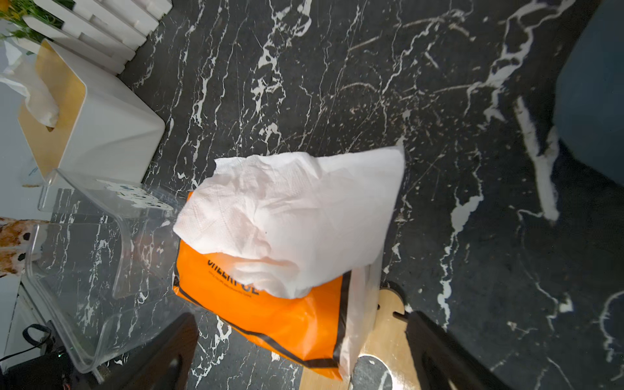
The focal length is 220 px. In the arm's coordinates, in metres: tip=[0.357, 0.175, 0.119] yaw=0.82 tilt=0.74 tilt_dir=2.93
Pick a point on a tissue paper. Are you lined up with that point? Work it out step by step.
Tissue paper: at (276, 191)
Spot straight below the gripper: (325, 304)
Offset right in the picture ≈ -0.030 m
Offset up in the picture ≈ 0.060 m
Picture right, in the arm's axes = (cos(yaw), sin(yaw)) = (cos(0.82), sin(0.82)) = (0.682, 0.731)
Picture up, in the arm's axes = (-sin(yaw), cos(yaw)) = (-0.731, 0.682)
Move = offset right × picture right + offset up × picture up = -0.030 × (0.682, 0.731) + 0.060 × (-0.731, 0.682) = (-0.064, 0.019) m
Target = tip + move = (0.357, 0.175) + (-0.064, 0.019) = (0.293, 0.194) m
Distance to move = √((-0.064)² + 0.019²) = 0.067 m
Lined up (within 0.02 m)? 0.067 ≥ 0.02, so no
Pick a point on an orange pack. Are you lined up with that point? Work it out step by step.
Orange pack: at (297, 328)
Spot straight below the gripper: (325, 304)
Offset right in the picture ≈ -0.017 m
Offset up in the picture ≈ -0.014 m
Picture right, in the arm's axes = (cos(yaw), sin(yaw)) = (cos(0.82), sin(0.82)) = (0.682, 0.731)
Picture up, in the arm's axes = (-sin(yaw), cos(yaw)) = (-0.731, 0.682)
Move = offset right × picture right + offset up × picture up = -0.017 × (0.682, 0.731) + (-0.014) × (-0.731, 0.682) = (-0.001, -0.022) m
Target = tip + move = (0.357, 0.175) + (-0.001, -0.022) = (0.356, 0.153) m
Distance to move = √((-0.001)² + (-0.022)²) = 0.022 m
Lined up (within 0.02 m)? 0.022 ≥ 0.02, so no
